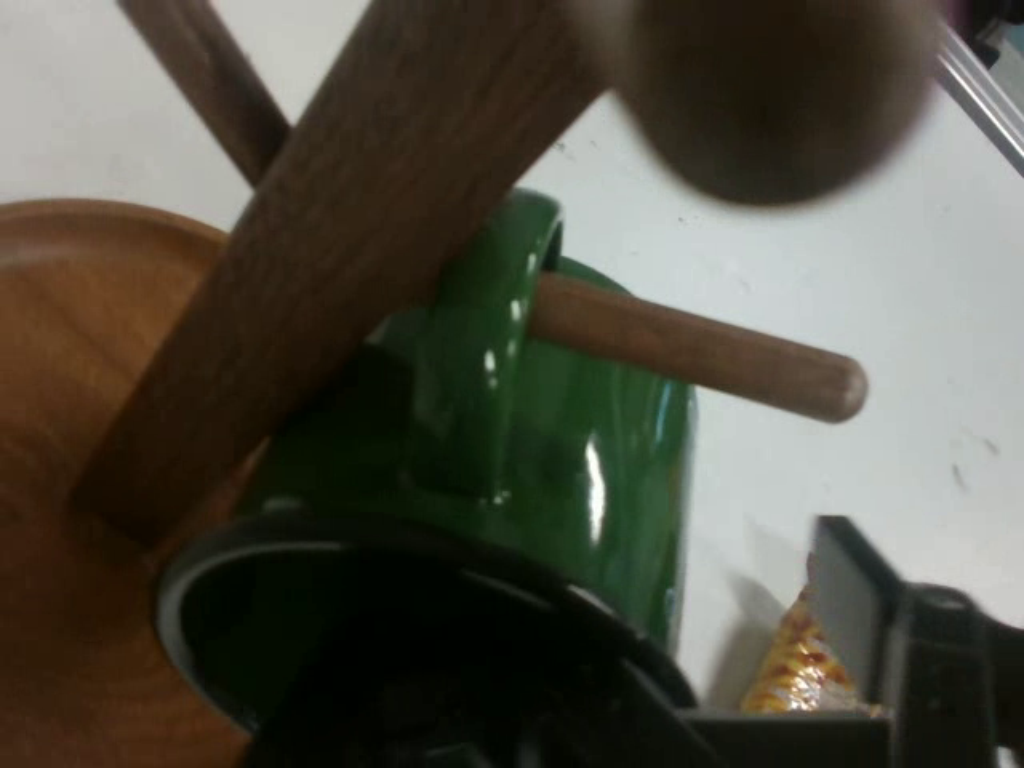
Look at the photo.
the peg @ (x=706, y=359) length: 4.5 cm.
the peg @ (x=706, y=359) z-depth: 12.9 cm.
